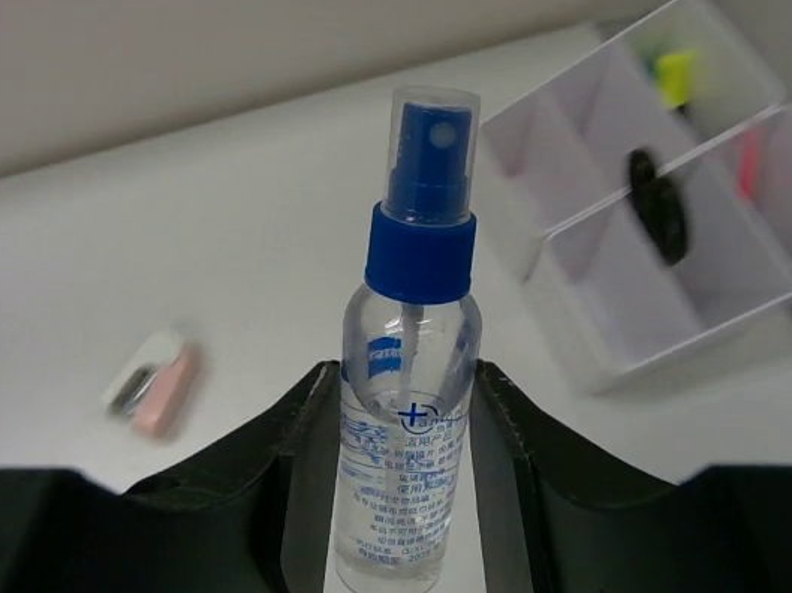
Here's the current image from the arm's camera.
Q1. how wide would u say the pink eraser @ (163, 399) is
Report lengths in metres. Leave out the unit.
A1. 0.023

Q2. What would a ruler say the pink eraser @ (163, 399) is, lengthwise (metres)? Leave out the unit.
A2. 0.061

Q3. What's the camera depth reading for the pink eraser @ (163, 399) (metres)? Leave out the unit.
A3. 0.372

